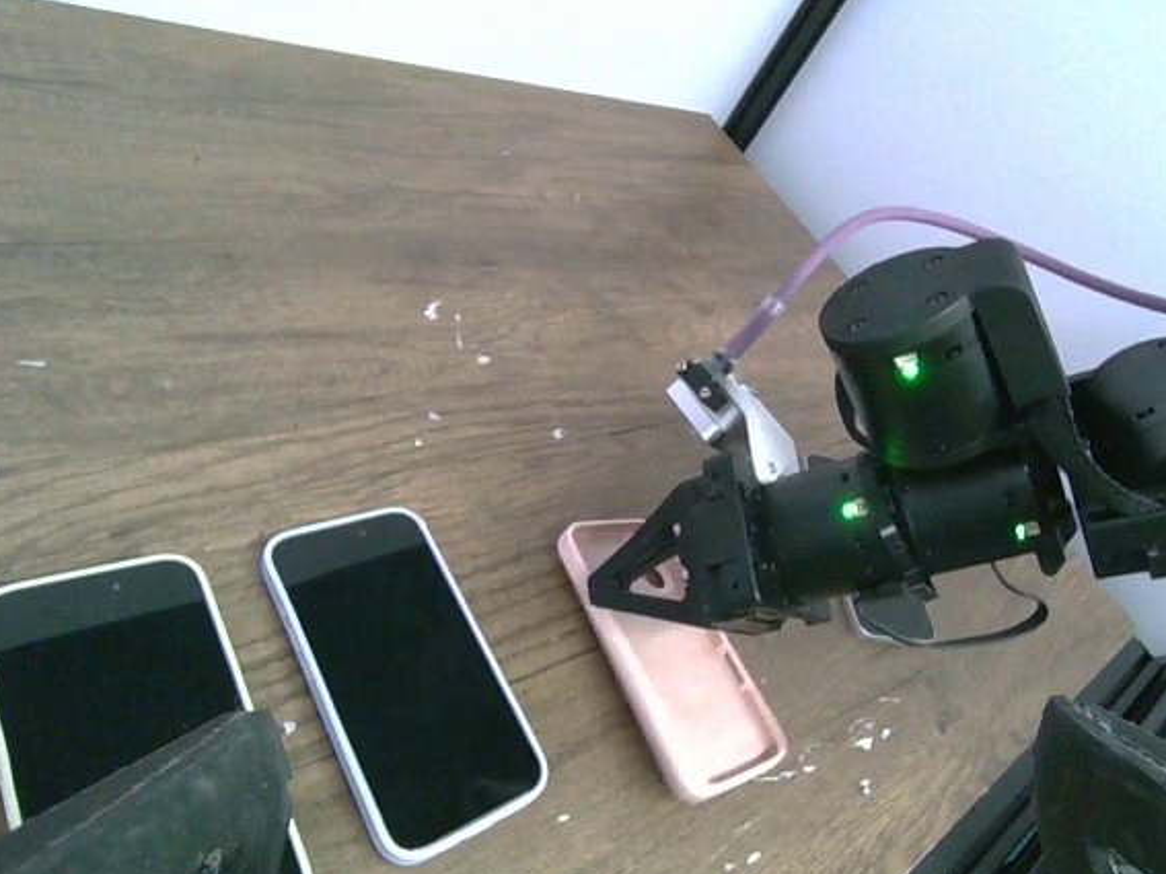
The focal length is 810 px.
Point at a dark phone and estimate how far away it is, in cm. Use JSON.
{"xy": [428, 729], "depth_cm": 33.2}
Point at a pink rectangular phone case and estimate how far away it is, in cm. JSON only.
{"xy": [708, 722], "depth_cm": 40.8}
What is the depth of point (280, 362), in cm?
42.3
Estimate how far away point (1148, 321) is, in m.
0.703
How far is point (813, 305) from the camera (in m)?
0.766
